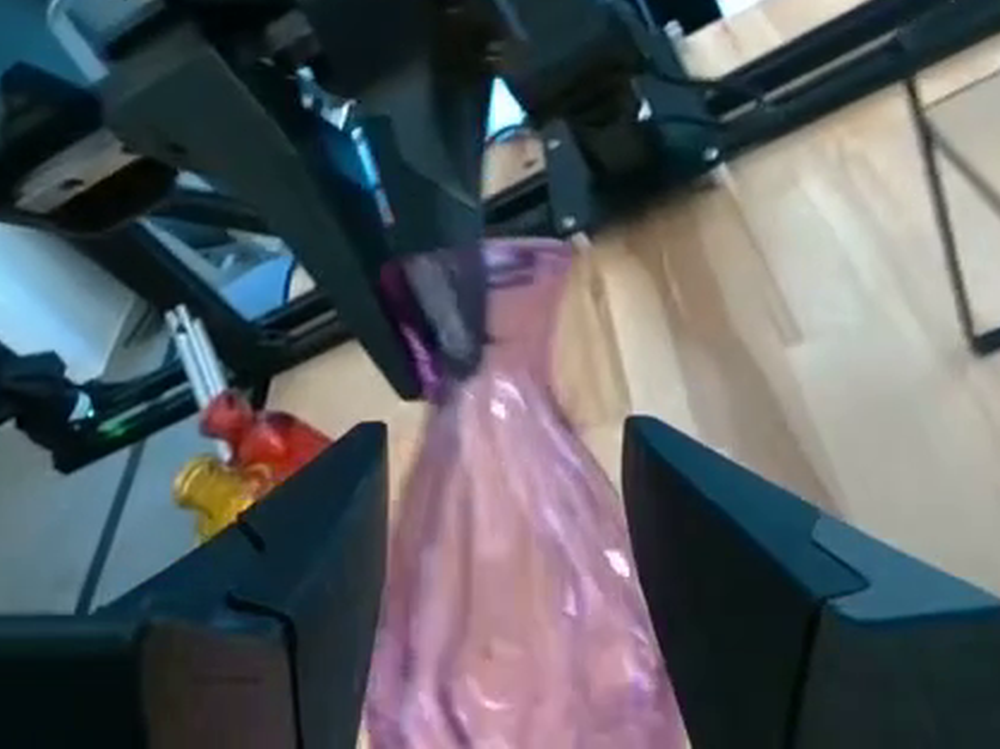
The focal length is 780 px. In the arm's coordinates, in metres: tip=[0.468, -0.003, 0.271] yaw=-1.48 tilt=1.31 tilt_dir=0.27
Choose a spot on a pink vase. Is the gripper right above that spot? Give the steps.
Pink vase: at (517, 664)
Going straight down, the gripper lands at: (622, 580)
Error right in the picture: about -0.022 m
Error up in the picture: about -0.007 m
Picture right, in the arm's axes = (cos(yaw), sin(yaw)) = (cos(-1.48), sin(-1.48)) = (0.091, -0.996)
Picture up, in the arm's axes = (-sin(yaw), cos(yaw)) = (0.996, 0.091)
Move = error right * picture right + error up * picture up = -0.022 * (0.091, -0.996) + (-0.007) * (0.996, 0.091) = (-0.009, 0.021) m
Goal = tip + move = (0.468, -0.003) + (-0.009, 0.021) = (0.459, 0.018) m
Length of the move = sqrt((-0.009)^2 + 0.021^2) = 0.023 m
Lined up (within 0.02 m)? 0.023 >= 0.02, so no
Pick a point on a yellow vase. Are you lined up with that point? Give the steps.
Yellow vase: at (214, 494)
Going straight down, the gripper lands at: (622, 580)
Error right in the picture: about -0.258 m
Error up in the picture: about 0.203 m
Picture right, in the arm's axes = (cos(yaw), sin(yaw)) = (cos(-1.48), sin(-1.48)) = (0.091, -0.996)
Picture up, in the arm's axes = (-sin(yaw), cos(yaw)) = (0.996, 0.091)
Move = error right * picture right + error up * picture up = -0.258 * (0.091, -0.996) + 0.203 * (0.996, 0.091) = (0.179, 0.275) m
Goal = tip + move = (0.468, -0.003) + (0.179, 0.275) = (0.647, 0.272) m
Length of the move = sqrt(0.179^2 + 0.275^2) = 0.328 m
Lined up (within 0.02 m)? 0.328 >= 0.02, so no
